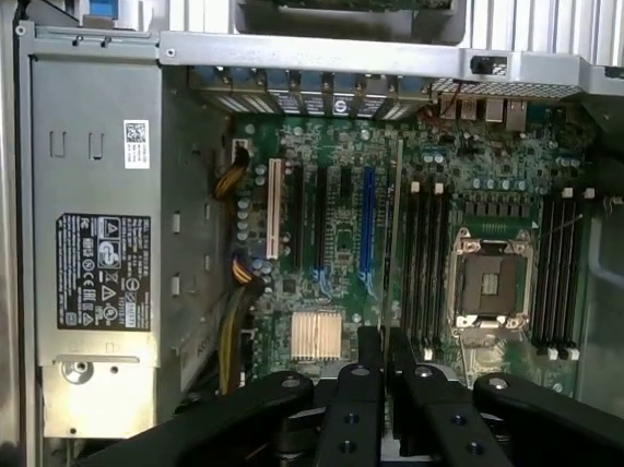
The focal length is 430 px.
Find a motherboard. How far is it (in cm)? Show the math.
Pixel: (413, 224)
Edge pixels: (233, 233), (581, 249)
Apparent size = √((581 - 233)² + (249 - 233)²) = 348 px
Physical size ≈ 31.3 cm
Distance from the camera = focal length × physical size / apparent size = 430 × 31.3 / 348 = 38.7 cm
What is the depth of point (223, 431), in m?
0.082
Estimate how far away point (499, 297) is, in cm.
39.3
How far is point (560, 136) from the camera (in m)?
0.385
